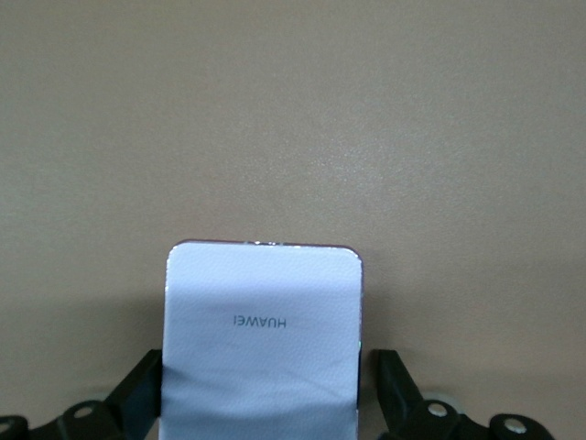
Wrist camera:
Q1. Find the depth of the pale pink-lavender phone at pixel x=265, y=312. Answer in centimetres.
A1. Estimated at 12.8 centimetres.

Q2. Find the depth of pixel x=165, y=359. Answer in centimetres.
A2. Estimated at 12.6 centimetres.

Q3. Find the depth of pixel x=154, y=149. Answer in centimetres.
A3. Estimated at 14.6 centimetres.

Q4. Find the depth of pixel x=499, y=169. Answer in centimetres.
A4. Estimated at 14.7 centimetres.

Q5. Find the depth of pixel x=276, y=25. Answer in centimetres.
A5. Estimated at 14.9 centimetres.

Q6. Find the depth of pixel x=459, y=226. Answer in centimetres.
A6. Estimated at 14.5 centimetres.

